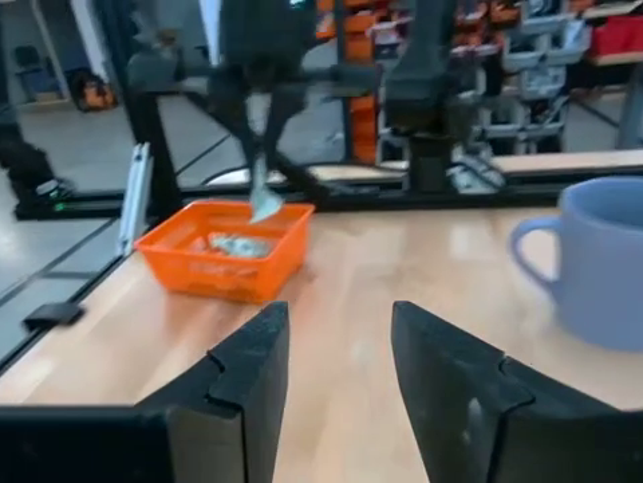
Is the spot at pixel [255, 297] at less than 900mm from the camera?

Yes.

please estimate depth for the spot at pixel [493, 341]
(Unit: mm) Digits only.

329

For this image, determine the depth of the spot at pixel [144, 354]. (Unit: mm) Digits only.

354

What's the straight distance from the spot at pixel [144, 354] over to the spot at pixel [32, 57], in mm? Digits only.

6010

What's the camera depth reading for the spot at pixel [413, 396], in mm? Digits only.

92

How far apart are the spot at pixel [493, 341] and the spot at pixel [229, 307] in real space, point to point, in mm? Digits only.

225

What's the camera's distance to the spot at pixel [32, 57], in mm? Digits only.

4881

